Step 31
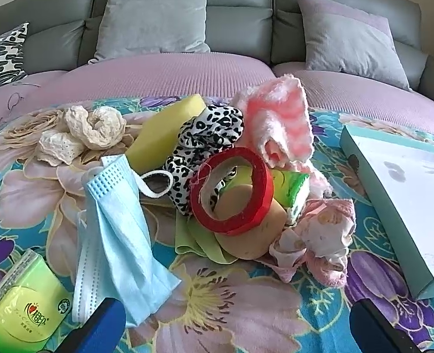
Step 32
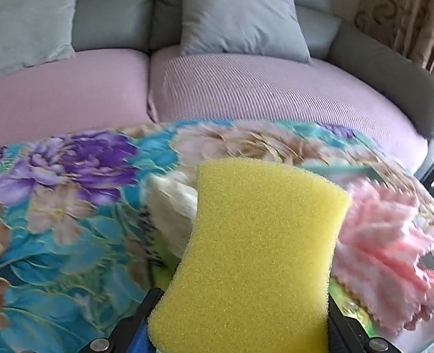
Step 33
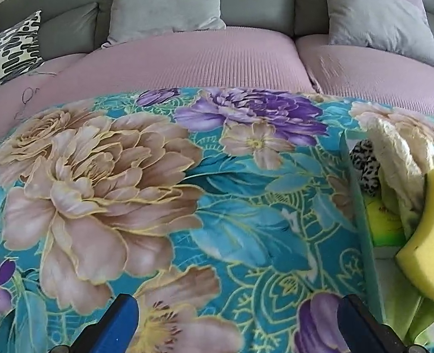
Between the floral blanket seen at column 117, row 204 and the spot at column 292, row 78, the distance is 0.41 metres.
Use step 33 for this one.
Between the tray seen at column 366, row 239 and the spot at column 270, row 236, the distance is 0.08 metres.
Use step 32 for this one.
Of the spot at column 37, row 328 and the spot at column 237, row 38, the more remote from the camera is the spot at column 237, row 38.
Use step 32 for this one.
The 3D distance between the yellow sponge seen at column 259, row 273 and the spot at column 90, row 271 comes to 0.17 metres.
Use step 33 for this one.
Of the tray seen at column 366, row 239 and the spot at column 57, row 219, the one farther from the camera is the spot at column 57, row 219.
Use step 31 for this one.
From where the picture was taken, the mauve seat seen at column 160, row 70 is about 0.60 metres away.
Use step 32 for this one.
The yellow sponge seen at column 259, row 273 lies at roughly 0.09 metres from the camera.
